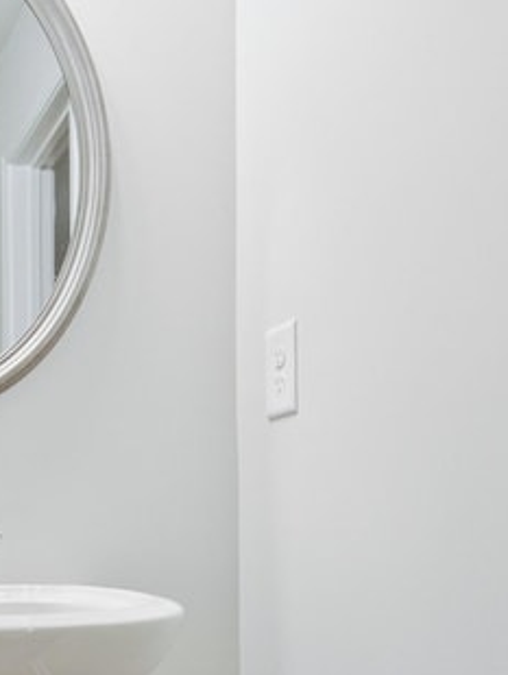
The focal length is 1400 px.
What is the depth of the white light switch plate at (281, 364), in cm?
189.5
